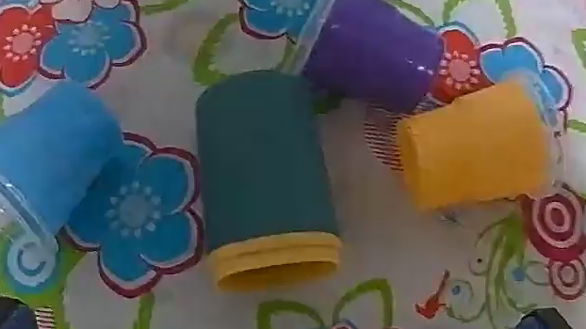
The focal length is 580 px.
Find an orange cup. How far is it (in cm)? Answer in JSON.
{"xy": [488, 147], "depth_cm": 29.2}
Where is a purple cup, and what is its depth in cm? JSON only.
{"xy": [362, 49], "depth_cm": 31.7}
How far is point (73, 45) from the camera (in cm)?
37.3
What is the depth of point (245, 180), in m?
0.283
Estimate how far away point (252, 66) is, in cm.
37.2
